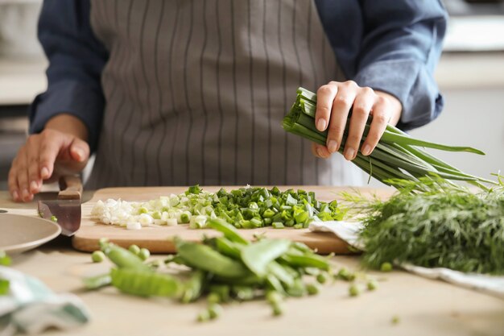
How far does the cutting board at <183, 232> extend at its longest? About 0.37 m.
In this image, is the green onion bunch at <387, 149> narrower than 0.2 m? Yes.
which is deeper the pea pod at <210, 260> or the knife The knife.
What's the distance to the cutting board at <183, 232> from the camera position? About 1.42 m.
